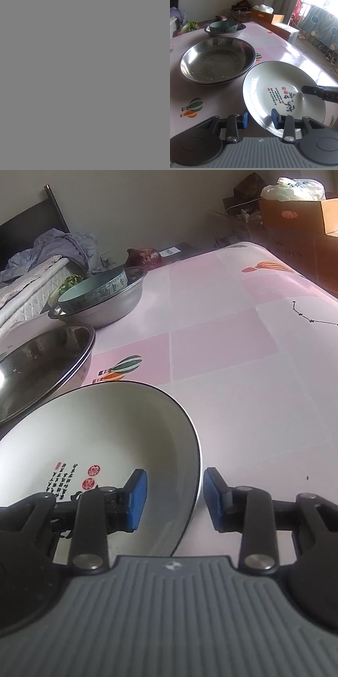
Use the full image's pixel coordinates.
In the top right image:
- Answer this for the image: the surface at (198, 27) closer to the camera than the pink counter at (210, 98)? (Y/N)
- N
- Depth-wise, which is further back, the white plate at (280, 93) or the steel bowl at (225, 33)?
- The steel bowl lies farther out.
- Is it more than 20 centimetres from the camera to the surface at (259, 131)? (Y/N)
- N
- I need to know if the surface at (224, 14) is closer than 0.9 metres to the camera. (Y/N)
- N
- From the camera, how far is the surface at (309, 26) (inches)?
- Close to 69.4 inches.
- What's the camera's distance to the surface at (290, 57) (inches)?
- About 12.6 inches.
